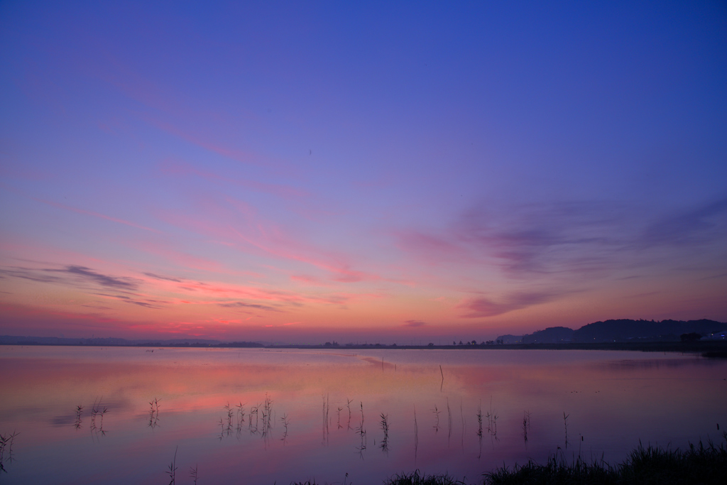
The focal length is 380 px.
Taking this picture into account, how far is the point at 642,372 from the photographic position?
43000mm

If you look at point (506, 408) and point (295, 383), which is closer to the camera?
point (506, 408)

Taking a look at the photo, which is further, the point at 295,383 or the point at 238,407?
the point at 295,383

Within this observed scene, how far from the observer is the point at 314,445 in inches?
656

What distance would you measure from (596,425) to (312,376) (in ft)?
100

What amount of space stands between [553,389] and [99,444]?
104 feet

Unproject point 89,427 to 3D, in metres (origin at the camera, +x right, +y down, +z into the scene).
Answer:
(-13.73, 9.30, 19.25)

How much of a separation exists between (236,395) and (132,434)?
37.9 ft

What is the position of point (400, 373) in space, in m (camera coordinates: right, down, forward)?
(4.59, 16.17, 47.25)

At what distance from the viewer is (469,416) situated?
21.6m

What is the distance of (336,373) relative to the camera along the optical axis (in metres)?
47.4

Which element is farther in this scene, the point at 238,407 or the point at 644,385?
the point at 644,385

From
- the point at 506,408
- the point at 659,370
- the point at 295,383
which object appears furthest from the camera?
the point at 659,370

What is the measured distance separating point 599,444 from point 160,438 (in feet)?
63.2

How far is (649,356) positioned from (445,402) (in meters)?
71.8

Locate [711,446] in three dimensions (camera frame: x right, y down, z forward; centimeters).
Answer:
(1052, 617, 1161)

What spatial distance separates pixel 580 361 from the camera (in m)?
69.0

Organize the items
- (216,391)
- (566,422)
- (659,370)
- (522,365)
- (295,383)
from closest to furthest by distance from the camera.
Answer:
(566,422) < (216,391) < (295,383) < (659,370) < (522,365)

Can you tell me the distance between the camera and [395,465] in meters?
14.1

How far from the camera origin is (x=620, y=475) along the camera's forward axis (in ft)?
32.9

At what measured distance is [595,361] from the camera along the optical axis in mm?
66625

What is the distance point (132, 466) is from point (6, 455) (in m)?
5.48

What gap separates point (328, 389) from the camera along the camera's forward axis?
32781 millimetres
